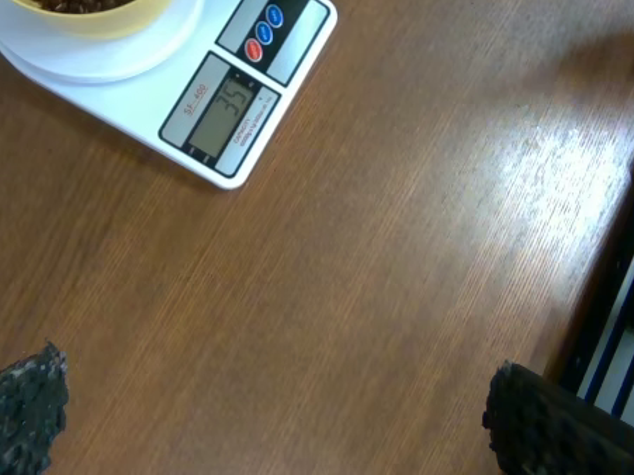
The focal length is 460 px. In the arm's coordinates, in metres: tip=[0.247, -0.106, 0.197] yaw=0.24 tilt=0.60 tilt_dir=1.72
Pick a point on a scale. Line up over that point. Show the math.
Scale: at (191, 83)
Where the gripper would land: (263, 319)
Gap right in the picture ≈ -0.049 m
Gap up in the picture ≈ 0.152 m
Picture right, in the arm's axes = (cos(yaw), sin(yaw)) = (cos(0.24), sin(0.24)) = (0.971, 0.238)
Picture up, in the arm's axes = (-sin(yaw), cos(yaw)) = (-0.238, 0.971)
Move = gap right × picture right + gap up × picture up = -0.049 × (0.971, 0.238) + 0.152 × (-0.238, 0.971) = (-0.084, 0.136) m
Target = tip + move = (0.247, -0.106) + (-0.084, 0.136) = (0.163, 0.030) m
Length of the move = √((-0.084)² + 0.136²) = 0.160 m
Already lined up (within 0.02 m)? 0.160 ≥ 0.02, so no
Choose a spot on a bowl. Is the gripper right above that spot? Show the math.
Bowl: at (110, 24)
Where the gripper would land: (263, 319)
Gap right in the picture ≈ -0.089 m
Gap up in the picture ≈ 0.164 m
Picture right, in the arm's axes = (cos(yaw), sin(yaw)) = (cos(0.24), sin(0.24)) = (0.971, 0.238)
Picture up, in the arm's axes = (-sin(yaw), cos(yaw)) = (-0.238, 0.971)
Move = gap right × picture right + gap up × picture up = -0.089 × (0.971, 0.238) + 0.164 × (-0.238, 0.971) = (-0.125, 0.138) m
Target = tip + move = (0.247, -0.106) + (-0.125, 0.138) = (0.122, 0.032) m
Length of the move = √((-0.125)² + 0.138²) = 0.186 m
Lined up (within 0.02 m)? 0.186 ≥ 0.02, so no
